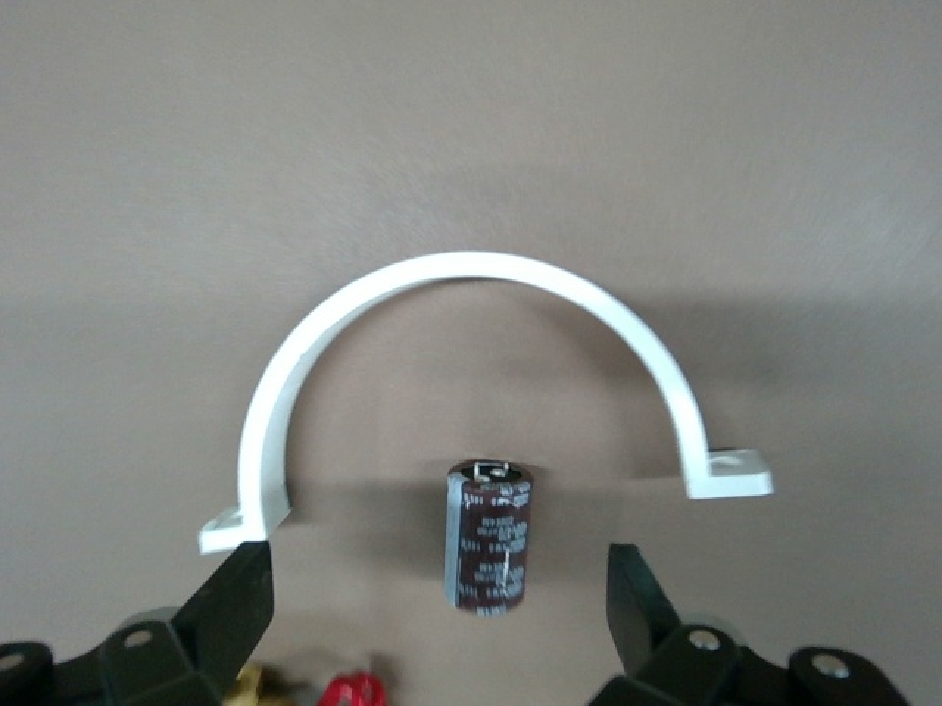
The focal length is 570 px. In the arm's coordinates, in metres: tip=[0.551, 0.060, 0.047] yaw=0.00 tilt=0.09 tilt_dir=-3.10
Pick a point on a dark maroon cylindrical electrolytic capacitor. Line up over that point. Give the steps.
Dark maroon cylindrical electrolytic capacitor: at (490, 536)
Spot straight below the gripper: (453, 533)
Gap right in the picture ≈ 0.012 m
Gap up in the picture ≈ -0.001 m
Picture right, in the arm's axes = (cos(yaw), sin(yaw)) = (cos(0.00), sin(0.00)) = (1.000, 0.000)
Picture up, in the arm's axes = (-sin(yaw), cos(yaw)) = (0.000, 1.000)
Move = gap right * picture right + gap up * picture up = 0.012 * (1.000, 0.000) + (-0.001) * (0.000, 1.000) = (0.012, -0.001) m
Target = tip + move = (0.551, 0.060) + (0.012, -0.001) = (0.563, 0.059) m
Distance to move = sqrt(0.012^2 + (-0.001)^2) = 0.012 m
Lined up before the move (within 0.02 m)? 0.012 < 0.02, so yes
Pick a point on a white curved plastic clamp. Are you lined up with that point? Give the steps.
White curved plastic clamp: at (471, 265)
Spot straight below the gripper: (453, 533)
Gap right in the picture ≈ 0.008 m
Gap up in the picture ≈ 0.090 m
Picture right, in the arm's axes = (cos(yaw), sin(yaw)) = (cos(0.00), sin(0.00)) = (1.000, 0.000)
Picture up, in the arm's axes = (-sin(yaw), cos(yaw)) = (0.000, 1.000)
Move = gap right * picture right + gap up * picture up = 0.008 * (1.000, 0.000) + 0.090 * (0.000, 1.000) = (0.008, 0.090) m
Target = tip + move = (0.551, 0.060) + (0.008, 0.090) = (0.559, 0.150) m
Distance to move = sqrt(0.008^2 + 0.090^2) = 0.090 m
Lined up (within 0.02 m)? 0.090 >= 0.02, so no
